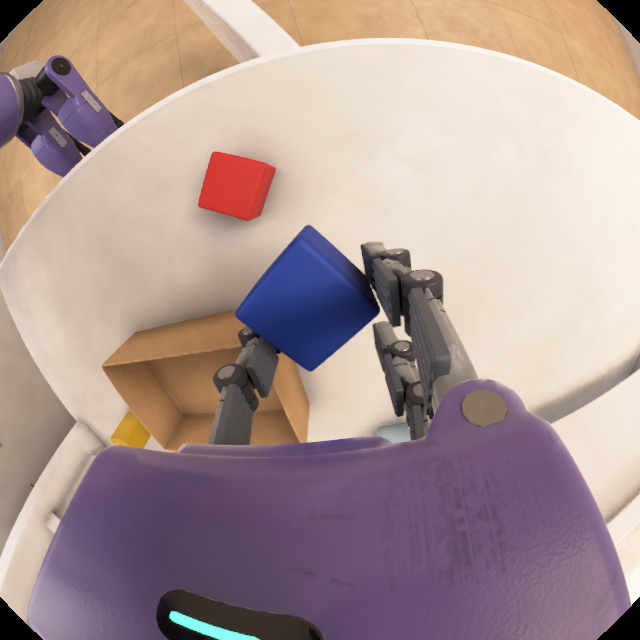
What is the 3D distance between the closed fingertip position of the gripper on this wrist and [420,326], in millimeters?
90

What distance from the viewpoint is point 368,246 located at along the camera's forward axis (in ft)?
0.435

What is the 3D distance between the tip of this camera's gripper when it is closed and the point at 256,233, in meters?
0.136

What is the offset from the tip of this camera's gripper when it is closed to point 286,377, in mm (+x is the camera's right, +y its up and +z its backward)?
(-38, -56, -104)

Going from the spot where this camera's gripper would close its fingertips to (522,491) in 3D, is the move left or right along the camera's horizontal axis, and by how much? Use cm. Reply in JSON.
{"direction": "right", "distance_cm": 1.9}

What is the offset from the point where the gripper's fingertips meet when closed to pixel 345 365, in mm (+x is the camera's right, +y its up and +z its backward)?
(27, -53, -156)

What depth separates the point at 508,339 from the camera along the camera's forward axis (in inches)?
11.03

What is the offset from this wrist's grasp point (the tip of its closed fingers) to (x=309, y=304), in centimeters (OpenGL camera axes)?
(-0.8, 0.8, 3.6)

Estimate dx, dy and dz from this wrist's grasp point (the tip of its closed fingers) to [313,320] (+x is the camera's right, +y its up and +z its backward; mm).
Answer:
(-7, 1, 32)

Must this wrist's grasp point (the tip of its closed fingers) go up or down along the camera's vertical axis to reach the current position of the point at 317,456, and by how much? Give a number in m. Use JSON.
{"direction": "down", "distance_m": 0.018}

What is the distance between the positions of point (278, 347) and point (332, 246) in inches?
2.47

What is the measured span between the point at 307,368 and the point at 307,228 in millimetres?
72

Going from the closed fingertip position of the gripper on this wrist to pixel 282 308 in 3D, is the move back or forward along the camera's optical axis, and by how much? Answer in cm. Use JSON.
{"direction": "back", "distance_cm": 3.5}

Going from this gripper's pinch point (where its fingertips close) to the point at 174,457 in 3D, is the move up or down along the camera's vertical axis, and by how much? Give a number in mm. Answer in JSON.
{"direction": "down", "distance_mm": 22}

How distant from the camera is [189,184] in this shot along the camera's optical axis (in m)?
0.206

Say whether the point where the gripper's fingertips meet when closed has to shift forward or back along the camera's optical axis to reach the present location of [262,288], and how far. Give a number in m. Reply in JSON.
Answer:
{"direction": "back", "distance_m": 0.039}

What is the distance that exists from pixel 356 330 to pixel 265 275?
4.8 centimetres

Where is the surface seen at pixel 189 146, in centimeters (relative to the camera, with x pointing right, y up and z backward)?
(-12.8, 17.1, -18.7)

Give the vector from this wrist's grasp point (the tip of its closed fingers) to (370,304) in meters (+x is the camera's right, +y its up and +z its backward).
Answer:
(0.018, 0.008, 0.037)

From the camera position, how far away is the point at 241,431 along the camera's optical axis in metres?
0.087
